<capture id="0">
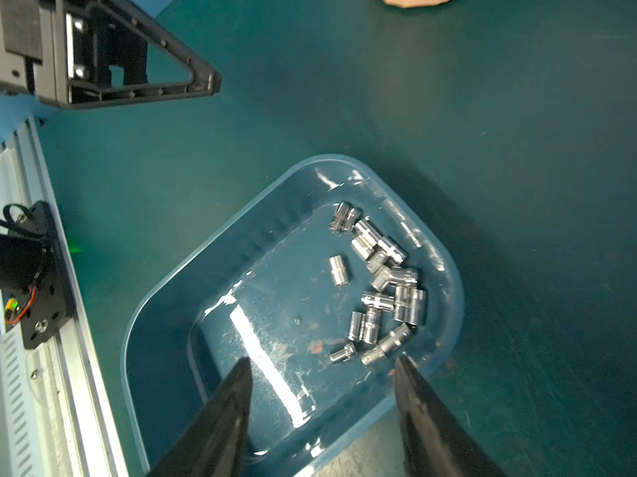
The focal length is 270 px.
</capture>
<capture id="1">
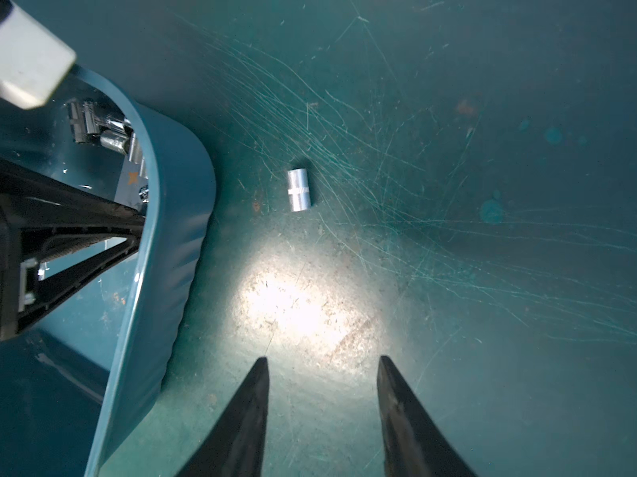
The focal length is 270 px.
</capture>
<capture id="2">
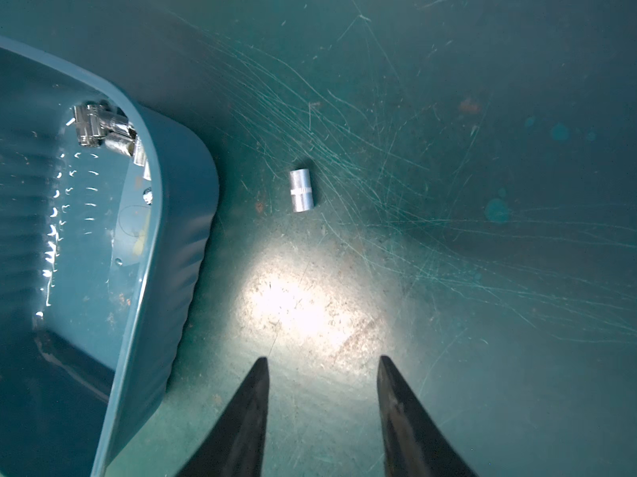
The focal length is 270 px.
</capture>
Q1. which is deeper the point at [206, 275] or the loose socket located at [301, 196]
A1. the point at [206, 275]

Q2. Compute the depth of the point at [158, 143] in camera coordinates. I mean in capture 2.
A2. around 4.7 inches

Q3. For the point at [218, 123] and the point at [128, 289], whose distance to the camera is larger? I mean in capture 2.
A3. the point at [128, 289]

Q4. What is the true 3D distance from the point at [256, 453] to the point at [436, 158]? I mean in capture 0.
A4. around 11.5 inches

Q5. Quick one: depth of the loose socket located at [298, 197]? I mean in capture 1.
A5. around 6.2 inches

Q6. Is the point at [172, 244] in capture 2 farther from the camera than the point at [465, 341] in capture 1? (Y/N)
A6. N

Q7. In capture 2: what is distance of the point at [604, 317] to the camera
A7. around 5.5 inches

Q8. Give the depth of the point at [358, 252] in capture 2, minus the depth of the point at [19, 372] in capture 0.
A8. -6.2 inches

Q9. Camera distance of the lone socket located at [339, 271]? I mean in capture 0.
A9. around 9.6 inches

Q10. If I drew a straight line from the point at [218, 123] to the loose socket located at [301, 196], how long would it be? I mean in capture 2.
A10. around 3.0 inches

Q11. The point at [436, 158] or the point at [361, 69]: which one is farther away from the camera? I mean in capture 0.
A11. the point at [361, 69]

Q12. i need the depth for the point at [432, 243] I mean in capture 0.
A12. around 6.8 inches

